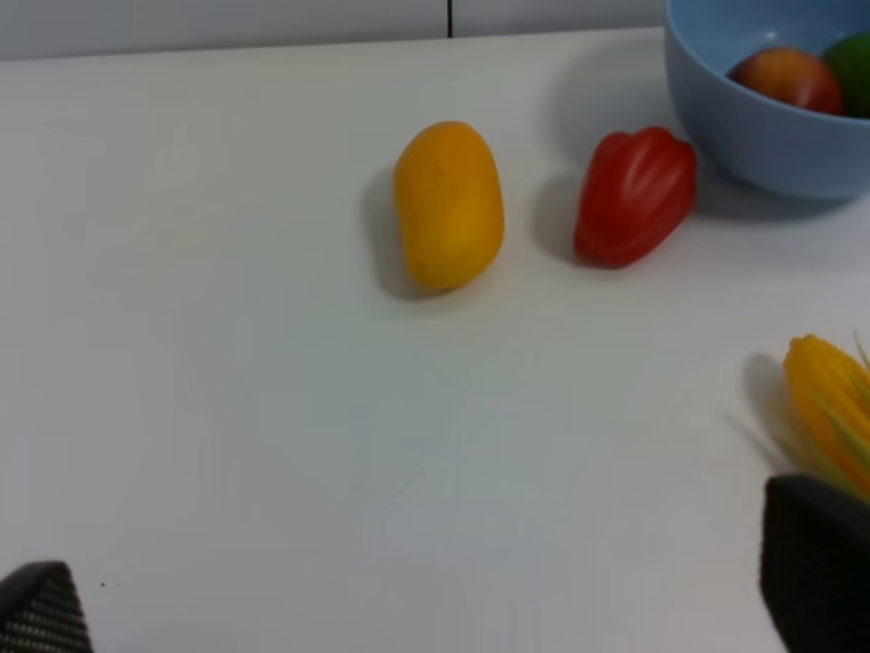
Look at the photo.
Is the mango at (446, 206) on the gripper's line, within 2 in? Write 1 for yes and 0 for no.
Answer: 1
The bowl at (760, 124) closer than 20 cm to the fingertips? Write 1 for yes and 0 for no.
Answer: 0
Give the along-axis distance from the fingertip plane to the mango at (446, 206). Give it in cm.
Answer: I'd say 28.5 cm.
